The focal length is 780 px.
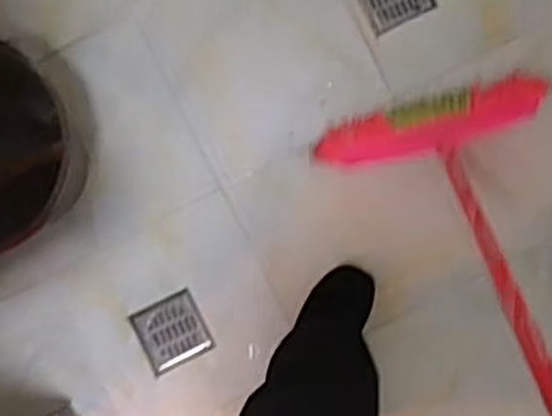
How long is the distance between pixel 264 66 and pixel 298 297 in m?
0.358

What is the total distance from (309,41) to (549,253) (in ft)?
1.625

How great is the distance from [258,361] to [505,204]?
0.448 meters

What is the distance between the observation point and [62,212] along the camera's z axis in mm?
1233

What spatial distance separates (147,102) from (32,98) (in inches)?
6.38

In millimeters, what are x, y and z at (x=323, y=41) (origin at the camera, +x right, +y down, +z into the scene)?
(74, -254, 1214)

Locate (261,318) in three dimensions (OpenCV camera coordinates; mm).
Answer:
(-22, 170, 1200)

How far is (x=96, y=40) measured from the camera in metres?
1.278

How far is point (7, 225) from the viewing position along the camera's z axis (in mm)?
1217

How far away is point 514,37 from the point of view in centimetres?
117.8

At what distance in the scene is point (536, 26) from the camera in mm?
1182

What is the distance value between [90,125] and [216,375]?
0.435 metres

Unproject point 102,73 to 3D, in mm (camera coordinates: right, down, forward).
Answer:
(-264, -206, 1268)

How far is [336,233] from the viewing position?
1161 mm

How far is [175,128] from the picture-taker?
125.1 centimetres

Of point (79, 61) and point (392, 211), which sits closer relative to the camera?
point (392, 211)

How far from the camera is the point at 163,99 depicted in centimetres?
125.3

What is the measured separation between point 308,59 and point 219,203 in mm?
260

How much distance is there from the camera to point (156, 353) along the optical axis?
4.037 feet

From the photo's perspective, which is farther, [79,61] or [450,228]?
[79,61]
